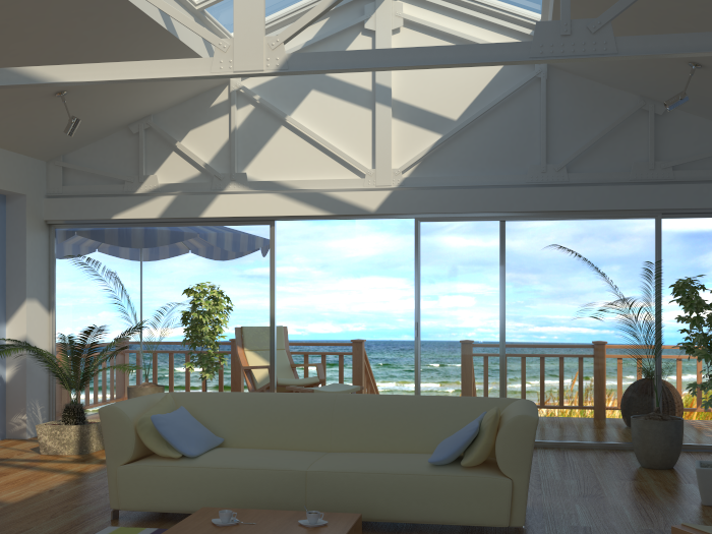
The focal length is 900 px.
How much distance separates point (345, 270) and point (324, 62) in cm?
1062

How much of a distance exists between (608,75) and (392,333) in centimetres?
773

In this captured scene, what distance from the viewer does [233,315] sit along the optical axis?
8.20 meters

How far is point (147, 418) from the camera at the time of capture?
5099 millimetres

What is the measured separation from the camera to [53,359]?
7.80m

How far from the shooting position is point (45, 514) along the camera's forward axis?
5172 mm

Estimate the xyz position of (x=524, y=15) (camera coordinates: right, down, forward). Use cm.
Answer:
(142, -212, 771)

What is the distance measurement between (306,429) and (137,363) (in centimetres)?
339

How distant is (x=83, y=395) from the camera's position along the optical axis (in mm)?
8438

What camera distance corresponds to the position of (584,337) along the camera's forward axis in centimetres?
758

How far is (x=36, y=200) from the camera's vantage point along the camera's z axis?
8.32 m

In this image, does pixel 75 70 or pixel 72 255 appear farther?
pixel 72 255

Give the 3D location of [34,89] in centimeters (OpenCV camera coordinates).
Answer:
(-244, -134, 690)

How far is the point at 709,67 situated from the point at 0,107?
521 centimetres

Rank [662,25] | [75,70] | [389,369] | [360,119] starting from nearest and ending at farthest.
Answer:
[75,70] → [662,25] → [360,119] → [389,369]

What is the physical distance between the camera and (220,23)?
780 cm

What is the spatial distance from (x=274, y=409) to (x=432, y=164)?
10.4 ft

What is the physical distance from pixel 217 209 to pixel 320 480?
154 inches

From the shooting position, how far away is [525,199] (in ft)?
25.1

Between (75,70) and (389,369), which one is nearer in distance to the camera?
(75,70)

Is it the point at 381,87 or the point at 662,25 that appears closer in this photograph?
the point at 662,25

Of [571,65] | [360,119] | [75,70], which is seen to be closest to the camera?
[75,70]

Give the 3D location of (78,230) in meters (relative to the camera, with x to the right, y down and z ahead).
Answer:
(-2.60, -0.34, 8.51)
